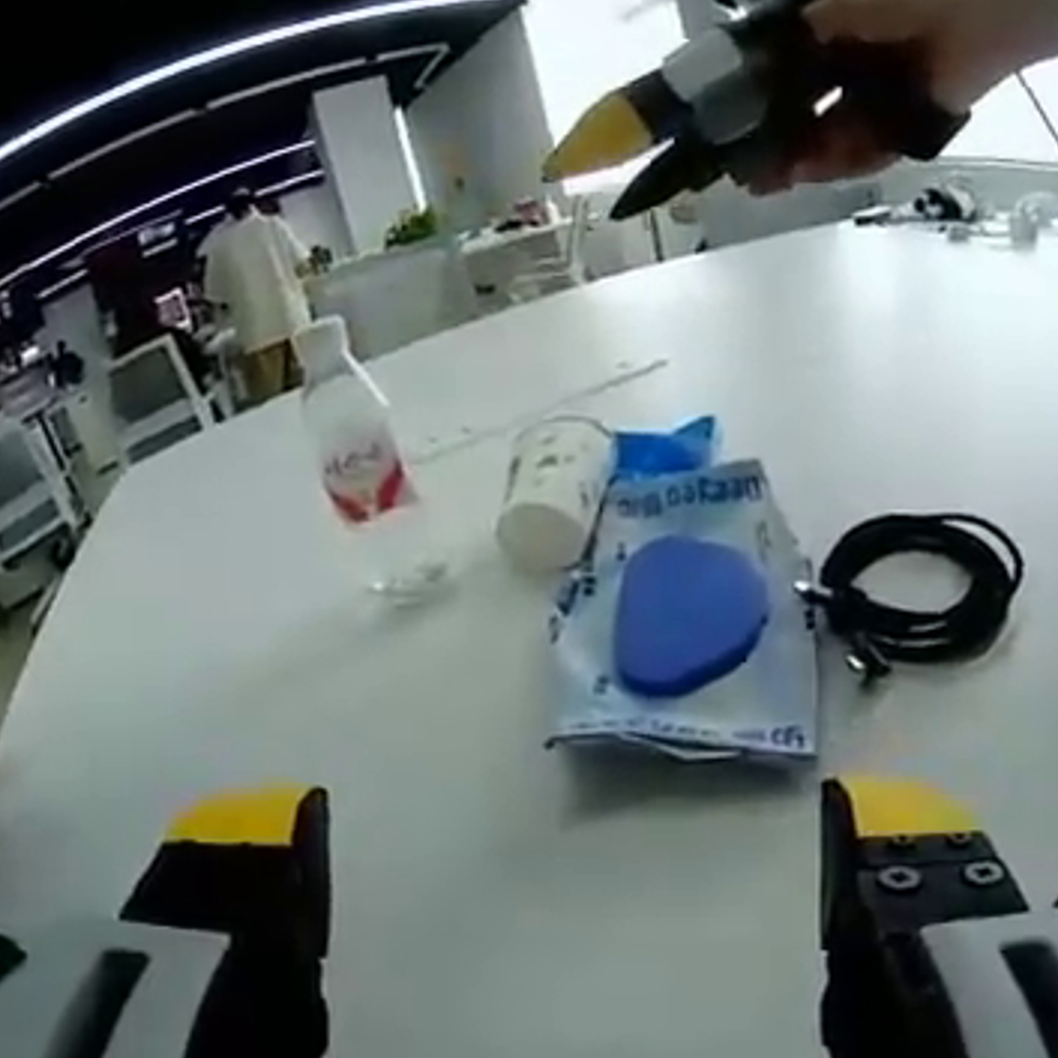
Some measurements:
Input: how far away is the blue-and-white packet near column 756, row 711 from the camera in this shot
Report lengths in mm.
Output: 243 mm.
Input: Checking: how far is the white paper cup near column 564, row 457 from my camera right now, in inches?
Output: 14.5 in.
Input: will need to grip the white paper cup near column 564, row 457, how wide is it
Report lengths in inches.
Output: 2.1 in.
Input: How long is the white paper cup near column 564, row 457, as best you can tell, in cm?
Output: 9.7 cm.
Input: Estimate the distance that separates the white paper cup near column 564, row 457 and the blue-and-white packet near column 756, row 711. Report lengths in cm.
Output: 18.8 cm.
